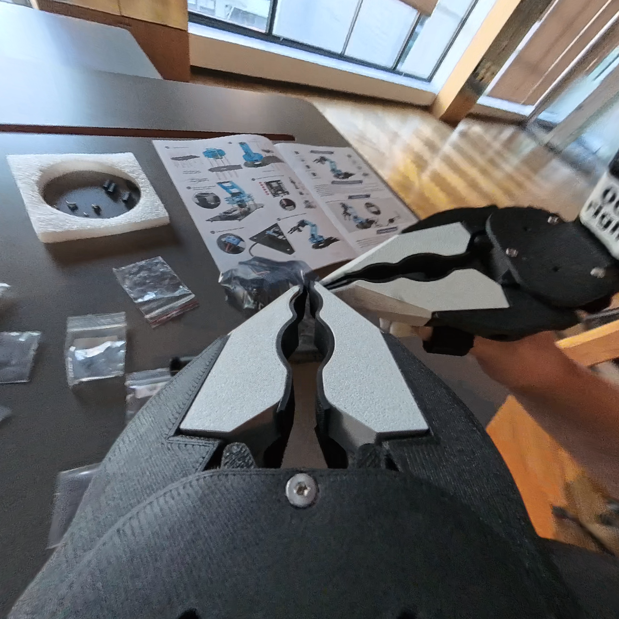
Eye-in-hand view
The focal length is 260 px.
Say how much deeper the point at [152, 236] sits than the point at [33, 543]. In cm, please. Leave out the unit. 14.0
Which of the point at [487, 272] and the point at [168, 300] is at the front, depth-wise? point at [487, 272]
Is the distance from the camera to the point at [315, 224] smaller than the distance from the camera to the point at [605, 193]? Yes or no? No
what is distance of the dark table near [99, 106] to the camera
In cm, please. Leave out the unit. 37.9
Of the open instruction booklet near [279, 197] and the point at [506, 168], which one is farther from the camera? point at [506, 168]
